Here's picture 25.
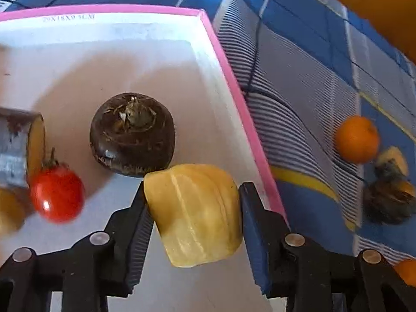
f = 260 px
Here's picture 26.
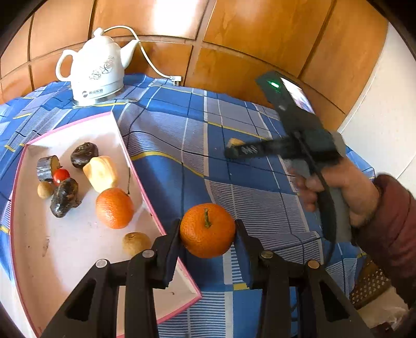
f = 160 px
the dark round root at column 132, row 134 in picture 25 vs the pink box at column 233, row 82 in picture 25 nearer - The dark round root
